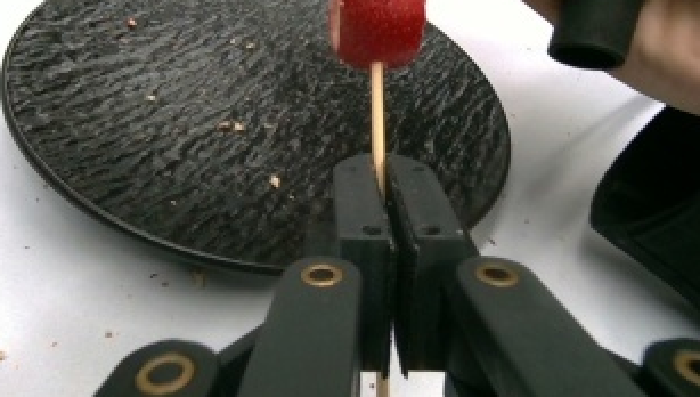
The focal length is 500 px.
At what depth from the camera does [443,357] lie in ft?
0.266

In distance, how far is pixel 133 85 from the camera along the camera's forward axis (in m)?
0.194

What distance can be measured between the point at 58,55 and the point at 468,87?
18.1 centimetres

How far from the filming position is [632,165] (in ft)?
0.685

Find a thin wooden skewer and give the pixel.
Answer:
[377,117]

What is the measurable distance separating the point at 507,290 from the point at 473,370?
0.044 feet

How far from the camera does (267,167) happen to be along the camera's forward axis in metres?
0.185

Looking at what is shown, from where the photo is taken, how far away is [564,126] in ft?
0.915

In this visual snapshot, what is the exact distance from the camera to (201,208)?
15.8 centimetres

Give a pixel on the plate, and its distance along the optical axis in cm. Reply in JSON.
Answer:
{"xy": [185, 112], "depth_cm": 19.4}

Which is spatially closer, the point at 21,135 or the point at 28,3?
the point at 21,135

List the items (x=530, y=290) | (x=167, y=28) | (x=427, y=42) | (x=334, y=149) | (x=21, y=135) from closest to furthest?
(x=530, y=290) → (x=21, y=135) → (x=334, y=149) → (x=167, y=28) → (x=427, y=42)

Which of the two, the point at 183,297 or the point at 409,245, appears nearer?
the point at 409,245

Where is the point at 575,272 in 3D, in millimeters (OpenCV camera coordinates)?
(91, 30, 206)

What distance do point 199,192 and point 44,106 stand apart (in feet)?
0.205

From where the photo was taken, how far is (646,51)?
0.523ft

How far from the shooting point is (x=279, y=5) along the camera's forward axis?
261mm

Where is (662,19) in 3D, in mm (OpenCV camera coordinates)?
(100, -57, 159)

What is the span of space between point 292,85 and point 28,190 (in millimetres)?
116
